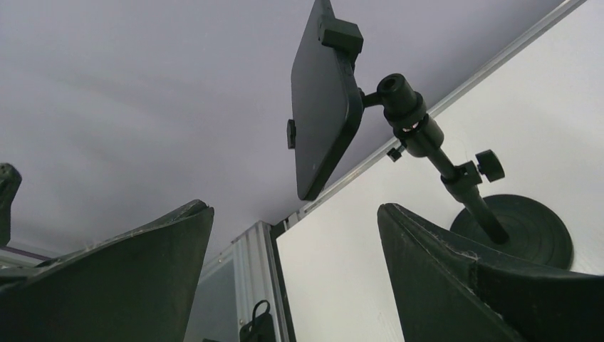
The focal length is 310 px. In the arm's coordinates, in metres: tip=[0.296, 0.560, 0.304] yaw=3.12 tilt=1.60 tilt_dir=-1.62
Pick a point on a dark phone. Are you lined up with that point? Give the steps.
Dark phone: pixel (325, 94)
Where the gripper would land if it went straight down: (475, 330)
Gap right in the image ≈ 0.032 m (as if seen from straight overhead; perspective puts the point's pixel left of the landing spot)
Gap up in the image ≈ 0.049 m
Image right, in the arm's axes = (cos(yaw), sin(yaw)) = (cos(3.12), sin(3.12)) = (-1.000, 0.022)
Image up, in the arm's axes = (-sin(yaw), cos(yaw)) = (-0.022, -1.000)
Move = gap right · image right + gap up · image up = 0.032 · (-1.000, 0.022) + 0.049 · (-0.022, -1.000) = (-0.033, -0.048) m
Target = tip + move = (0.296, 0.560) + (-0.033, -0.048) = (0.263, 0.512) m
Distance to move = √((-0.033)² + (-0.048)²) = 0.058 m
Lined up (within 0.02 m)? 0.058 ≥ 0.02, so no
